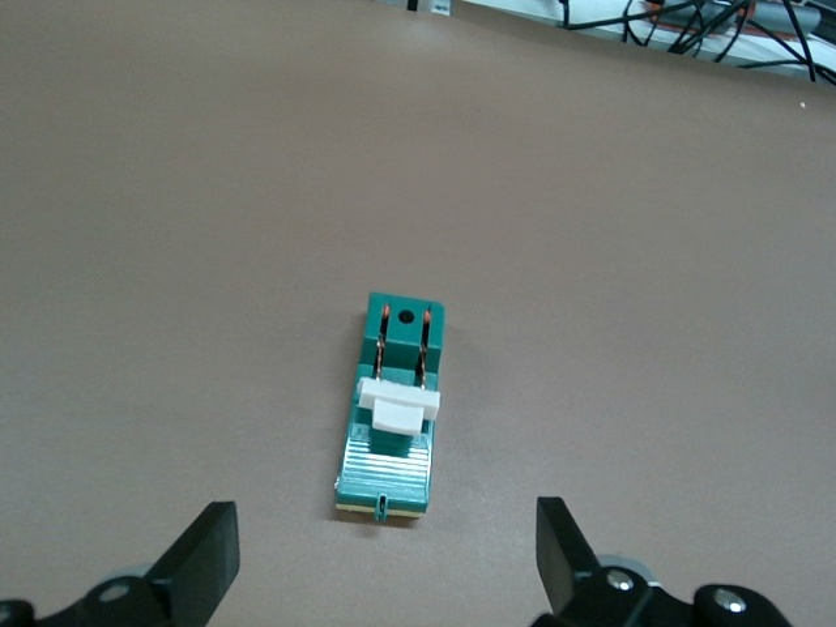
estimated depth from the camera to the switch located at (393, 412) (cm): 22.8
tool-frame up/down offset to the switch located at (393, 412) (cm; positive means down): -1.5
